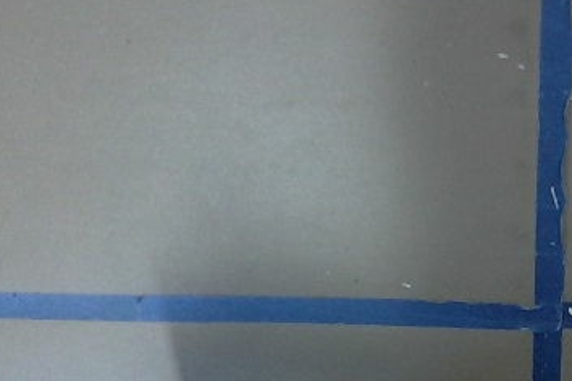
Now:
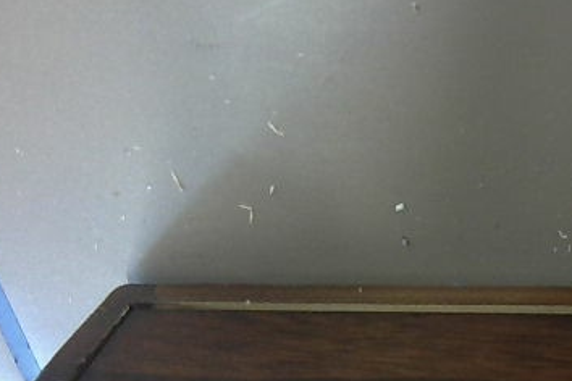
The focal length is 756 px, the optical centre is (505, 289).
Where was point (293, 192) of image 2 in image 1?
out of view
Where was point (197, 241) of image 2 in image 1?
out of view
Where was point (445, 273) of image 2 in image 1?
out of view
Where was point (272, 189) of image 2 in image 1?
out of view
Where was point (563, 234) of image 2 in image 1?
out of view
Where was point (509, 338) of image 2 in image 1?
out of view
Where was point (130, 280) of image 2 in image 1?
out of view
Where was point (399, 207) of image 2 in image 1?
out of view
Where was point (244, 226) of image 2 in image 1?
out of view
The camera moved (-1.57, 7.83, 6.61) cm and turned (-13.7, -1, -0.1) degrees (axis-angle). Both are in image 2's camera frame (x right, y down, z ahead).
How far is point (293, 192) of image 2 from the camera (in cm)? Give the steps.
In image 1: out of view, so can't triangulate
Estimated depth ≈ 26.3 cm
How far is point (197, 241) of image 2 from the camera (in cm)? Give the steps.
In image 1: out of view, so can't triangulate
Estimated depth ≈ 27.8 cm
